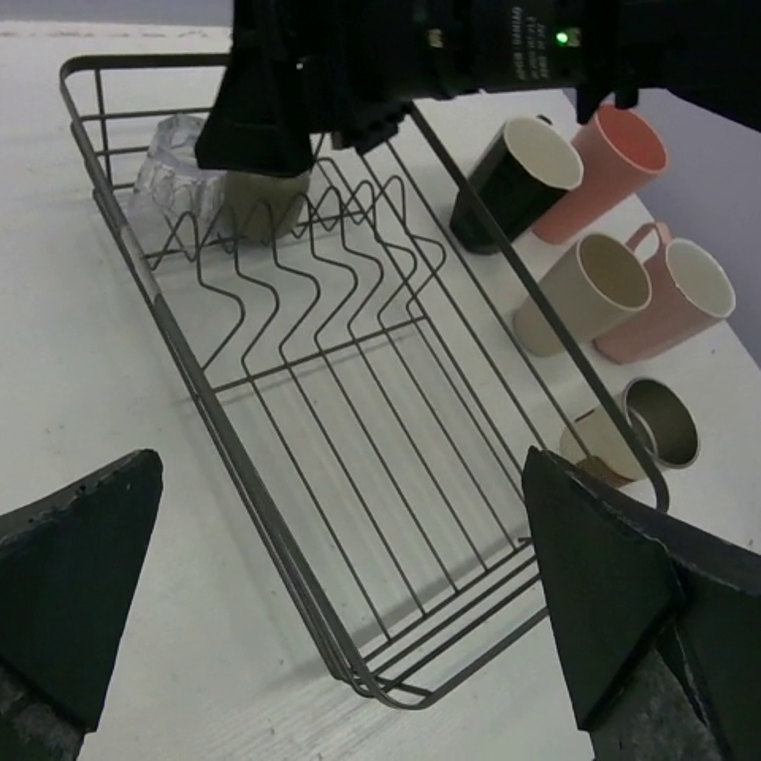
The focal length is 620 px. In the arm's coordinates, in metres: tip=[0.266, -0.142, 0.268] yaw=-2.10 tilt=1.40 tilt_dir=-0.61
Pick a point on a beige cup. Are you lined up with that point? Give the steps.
Beige cup: at (590, 305)
Where the gripper would land, going straight down: (172, 643)
Offset right in the image ~ 0.275 m
Offset up in the image ~ 0.257 m
Image right, in the arm's axes = (cos(yaw), sin(yaw)) = (cos(-2.10), sin(-2.10)) = (-0.505, -0.863)
Image up, in the arm's axes = (-sin(yaw), cos(yaw)) = (0.863, -0.505)
Move = offset right * image right + offset up * image up = 0.275 * (-0.505, -0.863) + 0.257 * (0.863, -0.505) = (0.083, -0.367) m
New position = tip + move = (0.266, -0.142) + (0.083, -0.367) = (0.349, -0.509) m
Distance to move = sqrt(0.083**2 + (-0.367)**2) = 0.376 m
Lined up (within 0.02 m)? 0.376 >= 0.02, so no
